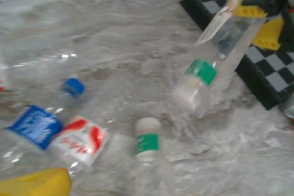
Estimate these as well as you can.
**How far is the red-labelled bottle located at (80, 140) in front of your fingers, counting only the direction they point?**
16.3 centimetres

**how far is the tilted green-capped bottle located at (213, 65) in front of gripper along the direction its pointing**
22.0 centimetres

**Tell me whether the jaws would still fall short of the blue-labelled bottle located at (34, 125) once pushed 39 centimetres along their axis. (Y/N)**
N

